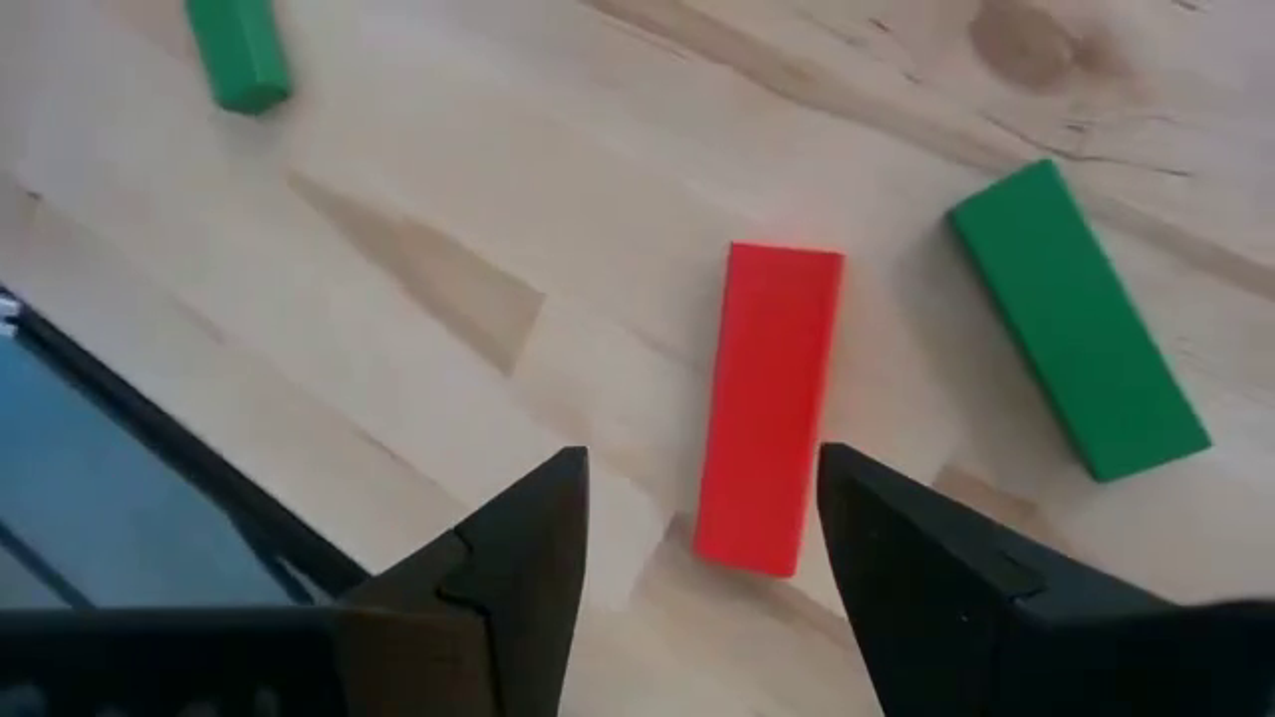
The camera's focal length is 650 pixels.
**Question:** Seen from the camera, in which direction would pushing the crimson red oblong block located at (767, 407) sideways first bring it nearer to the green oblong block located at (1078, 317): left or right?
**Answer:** right

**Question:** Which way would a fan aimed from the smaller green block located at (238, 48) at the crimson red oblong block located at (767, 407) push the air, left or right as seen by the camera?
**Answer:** right

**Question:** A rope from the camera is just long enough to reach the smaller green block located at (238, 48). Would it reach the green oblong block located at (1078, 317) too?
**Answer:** yes

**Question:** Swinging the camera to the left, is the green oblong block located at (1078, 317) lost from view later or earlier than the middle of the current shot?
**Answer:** earlier

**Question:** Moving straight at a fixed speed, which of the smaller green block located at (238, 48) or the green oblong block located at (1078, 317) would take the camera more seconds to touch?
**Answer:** the smaller green block

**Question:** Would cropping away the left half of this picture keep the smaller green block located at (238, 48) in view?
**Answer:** no

